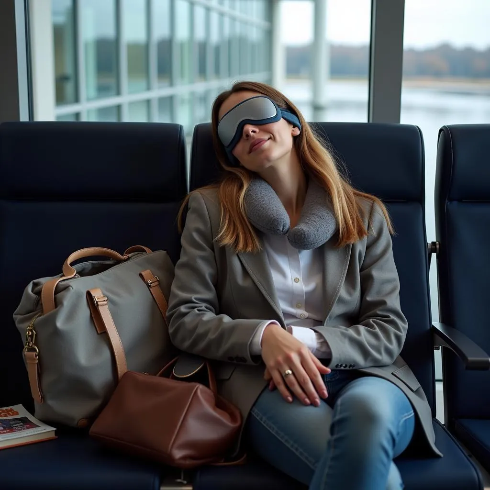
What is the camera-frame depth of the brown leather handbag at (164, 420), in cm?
128.4
